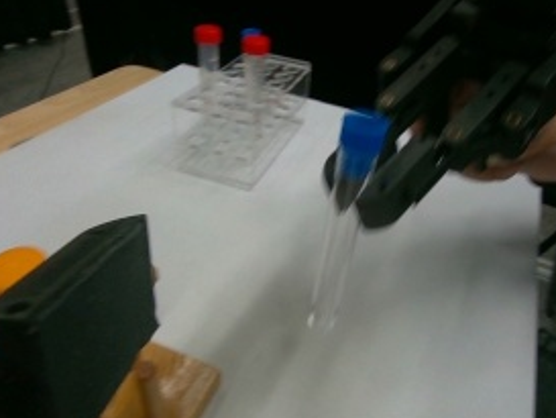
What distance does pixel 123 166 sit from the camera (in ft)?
1.460

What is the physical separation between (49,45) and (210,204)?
2405mm

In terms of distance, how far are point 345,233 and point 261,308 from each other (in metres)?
0.150

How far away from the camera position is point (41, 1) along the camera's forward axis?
2.312 meters

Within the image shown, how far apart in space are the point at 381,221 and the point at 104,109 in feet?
1.495

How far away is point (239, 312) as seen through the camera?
1.015 ft

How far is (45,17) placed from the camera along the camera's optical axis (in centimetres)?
236.6

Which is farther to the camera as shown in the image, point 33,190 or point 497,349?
point 33,190

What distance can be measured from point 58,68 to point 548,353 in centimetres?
234.6

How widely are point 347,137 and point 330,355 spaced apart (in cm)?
17.9

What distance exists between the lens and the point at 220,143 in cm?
42.7

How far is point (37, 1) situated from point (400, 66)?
8.611ft

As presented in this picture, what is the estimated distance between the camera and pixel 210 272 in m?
0.340

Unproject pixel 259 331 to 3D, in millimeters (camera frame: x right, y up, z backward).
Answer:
(-12, -82, -298)

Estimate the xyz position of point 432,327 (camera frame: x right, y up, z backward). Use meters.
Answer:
(0.111, -0.085, -0.307)

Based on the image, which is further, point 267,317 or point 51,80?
point 51,80

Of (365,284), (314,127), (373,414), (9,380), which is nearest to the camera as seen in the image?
(9,380)

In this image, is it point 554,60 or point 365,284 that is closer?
point 554,60

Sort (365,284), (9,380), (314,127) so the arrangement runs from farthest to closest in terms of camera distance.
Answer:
1. (314,127)
2. (365,284)
3. (9,380)

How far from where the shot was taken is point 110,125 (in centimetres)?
50.6

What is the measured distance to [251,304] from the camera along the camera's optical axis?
31.6 centimetres

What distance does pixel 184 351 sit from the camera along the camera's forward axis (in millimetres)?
284

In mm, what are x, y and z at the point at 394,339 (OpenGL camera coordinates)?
(80, -90, -297)
